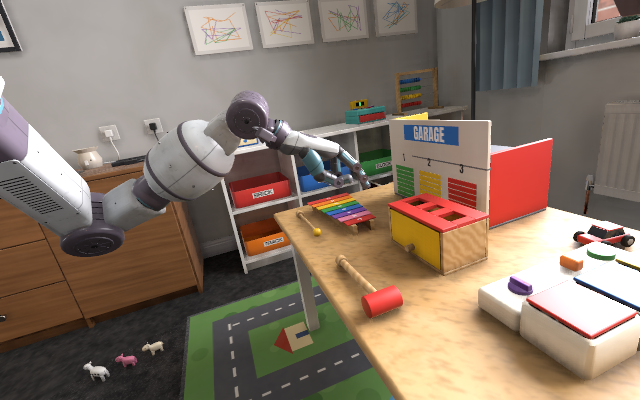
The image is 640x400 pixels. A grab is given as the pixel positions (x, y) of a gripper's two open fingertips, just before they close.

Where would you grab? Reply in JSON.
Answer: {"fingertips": [[360, 312], [404, 302]]}

